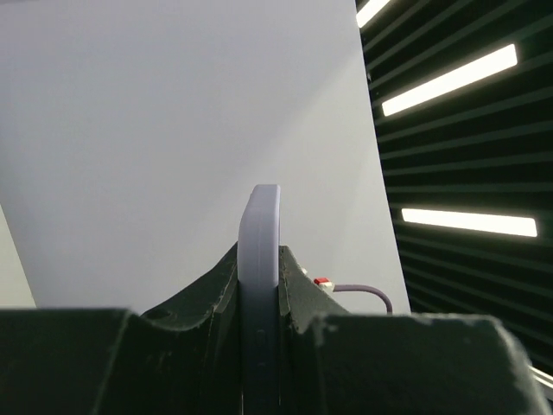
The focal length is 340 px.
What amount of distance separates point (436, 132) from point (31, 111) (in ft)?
8.02

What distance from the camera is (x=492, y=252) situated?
7.639 feet

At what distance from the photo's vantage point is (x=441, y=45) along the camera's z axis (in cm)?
213.8

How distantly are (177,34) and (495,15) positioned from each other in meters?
1.80

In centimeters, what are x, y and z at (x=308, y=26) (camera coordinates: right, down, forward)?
(9.2, -49.5, 90.3)

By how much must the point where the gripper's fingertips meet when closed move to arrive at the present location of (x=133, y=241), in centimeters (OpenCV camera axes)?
(-32.9, 5.4, 65.2)

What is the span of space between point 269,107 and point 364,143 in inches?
11.72

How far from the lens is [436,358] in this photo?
0.03 meters

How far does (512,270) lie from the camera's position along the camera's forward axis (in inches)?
88.28

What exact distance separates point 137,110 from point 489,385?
2.851 ft

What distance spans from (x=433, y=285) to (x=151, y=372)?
3364 mm

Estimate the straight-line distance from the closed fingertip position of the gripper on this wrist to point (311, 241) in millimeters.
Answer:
804

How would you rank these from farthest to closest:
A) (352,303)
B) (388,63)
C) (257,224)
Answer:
(388,63) > (352,303) > (257,224)

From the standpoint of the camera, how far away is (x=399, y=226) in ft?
10.52

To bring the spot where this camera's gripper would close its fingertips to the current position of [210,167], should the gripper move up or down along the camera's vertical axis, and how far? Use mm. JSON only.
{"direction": "up", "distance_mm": 127}

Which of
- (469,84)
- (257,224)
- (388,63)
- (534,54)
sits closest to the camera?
(257,224)

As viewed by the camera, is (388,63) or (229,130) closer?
(229,130)

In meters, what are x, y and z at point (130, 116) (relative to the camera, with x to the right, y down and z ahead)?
(-0.335, -0.221, 0.786)

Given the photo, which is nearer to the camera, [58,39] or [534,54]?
[58,39]

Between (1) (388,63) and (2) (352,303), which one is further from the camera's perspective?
(1) (388,63)

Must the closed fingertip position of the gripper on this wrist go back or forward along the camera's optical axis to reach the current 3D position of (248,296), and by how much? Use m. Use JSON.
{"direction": "back", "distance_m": 0.049}

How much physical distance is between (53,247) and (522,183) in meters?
2.32

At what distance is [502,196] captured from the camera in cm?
215.2

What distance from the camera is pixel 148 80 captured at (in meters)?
0.79

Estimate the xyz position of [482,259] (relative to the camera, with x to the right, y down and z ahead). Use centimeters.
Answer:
(152.1, 35.3, 246.2)

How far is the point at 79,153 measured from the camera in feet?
2.48

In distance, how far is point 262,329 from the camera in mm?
100
